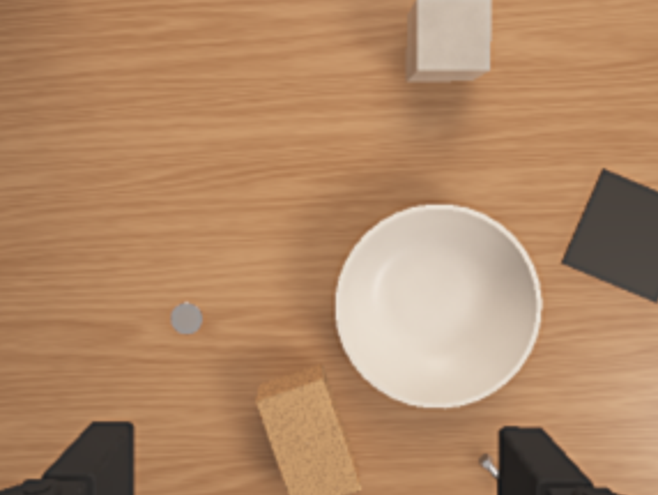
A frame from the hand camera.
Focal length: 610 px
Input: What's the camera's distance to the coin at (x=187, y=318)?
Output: ~44.7cm.
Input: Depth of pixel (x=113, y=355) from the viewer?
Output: ~45.2cm.
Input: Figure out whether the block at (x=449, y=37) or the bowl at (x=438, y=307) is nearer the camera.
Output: The block.
